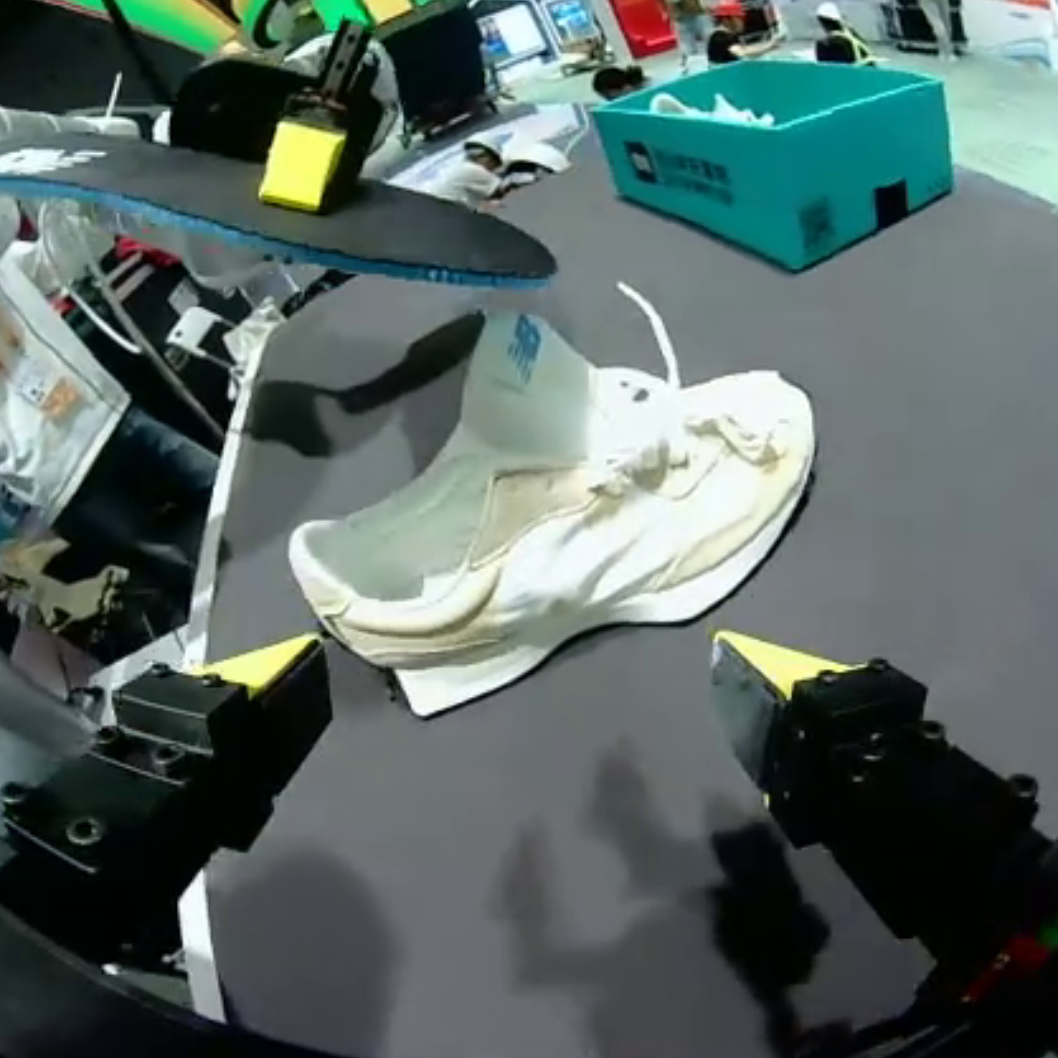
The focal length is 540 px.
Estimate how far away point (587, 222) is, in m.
0.680
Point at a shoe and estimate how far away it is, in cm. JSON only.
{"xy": [594, 496], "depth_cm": 23.3}
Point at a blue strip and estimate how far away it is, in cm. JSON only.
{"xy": [498, 280], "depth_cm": 16.9}
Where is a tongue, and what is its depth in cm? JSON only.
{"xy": [526, 394], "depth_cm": 21.1}
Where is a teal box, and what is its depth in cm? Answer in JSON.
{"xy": [853, 153], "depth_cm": 36.1}
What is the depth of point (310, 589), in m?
0.230
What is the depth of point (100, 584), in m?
1.450
